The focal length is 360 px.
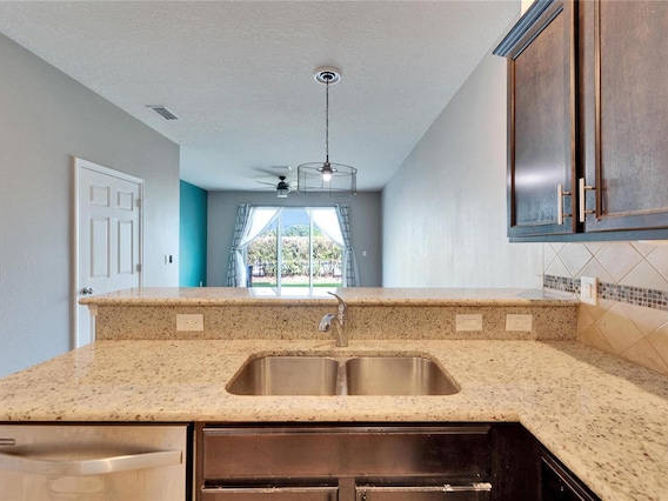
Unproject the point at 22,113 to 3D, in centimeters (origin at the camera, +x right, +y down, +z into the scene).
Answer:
(-195, -86, 232)

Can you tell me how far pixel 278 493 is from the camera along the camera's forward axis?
874 mm

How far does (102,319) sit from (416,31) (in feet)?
6.88

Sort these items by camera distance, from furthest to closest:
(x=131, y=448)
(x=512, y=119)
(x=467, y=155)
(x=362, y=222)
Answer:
(x=362, y=222), (x=467, y=155), (x=512, y=119), (x=131, y=448)

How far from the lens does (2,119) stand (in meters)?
2.19

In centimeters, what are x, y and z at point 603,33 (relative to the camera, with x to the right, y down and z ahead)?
(67, -54, 86)

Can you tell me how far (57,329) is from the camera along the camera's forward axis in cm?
261

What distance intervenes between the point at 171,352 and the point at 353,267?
6479 millimetres

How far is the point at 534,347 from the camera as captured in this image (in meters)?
1.33

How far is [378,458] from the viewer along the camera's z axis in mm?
871

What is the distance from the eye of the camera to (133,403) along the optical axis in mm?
898

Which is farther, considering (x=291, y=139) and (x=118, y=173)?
(x=291, y=139)

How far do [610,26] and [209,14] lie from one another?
1805 mm

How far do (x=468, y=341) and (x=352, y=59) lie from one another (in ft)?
6.08

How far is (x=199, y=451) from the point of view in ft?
2.90

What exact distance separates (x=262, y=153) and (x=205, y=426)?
4137 mm

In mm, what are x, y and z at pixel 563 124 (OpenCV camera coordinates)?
(652, -358, 988)

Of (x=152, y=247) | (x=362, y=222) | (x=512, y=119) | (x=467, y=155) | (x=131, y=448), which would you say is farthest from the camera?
(x=362, y=222)

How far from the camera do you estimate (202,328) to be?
1.46m

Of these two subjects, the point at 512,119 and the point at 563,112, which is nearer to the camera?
the point at 563,112

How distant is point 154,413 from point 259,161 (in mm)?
4540

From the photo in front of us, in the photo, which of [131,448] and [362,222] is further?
[362,222]

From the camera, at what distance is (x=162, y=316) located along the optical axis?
4.82 ft
